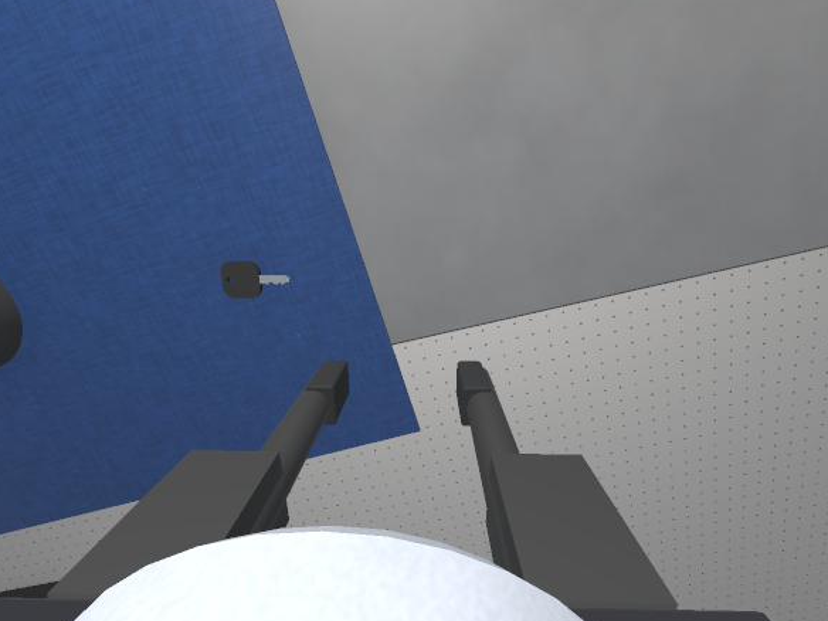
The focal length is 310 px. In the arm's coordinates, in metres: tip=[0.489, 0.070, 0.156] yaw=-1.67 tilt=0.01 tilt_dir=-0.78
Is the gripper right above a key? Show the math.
Key: at (245, 280)
Where the gripper would land: (411, 313)
Offset right in the image ~ -0.110 m
Offset up in the image ~ 0.024 m
Image right, in the arm's axes = (cos(yaw), sin(yaw)) = (cos(-1.67), sin(-1.67)) = (-0.099, -0.995)
Image up, in the arm's axes = (-sin(yaw), cos(yaw)) = (0.995, -0.099)
Move = offset right * image right + offset up * image up = -0.110 * (-0.099, -0.995) + 0.024 * (0.995, -0.099) = (0.035, 0.107) m
Goal = tip + move = (0.489, 0.070) + (0.035, 0.107) = (0.524, 0.177) m
Length of the move = sqrt(0.035**2 + 0.107**2) = 0.113 m
Lined up (within 0.02 m)? 0.113 >= 0.02, so no
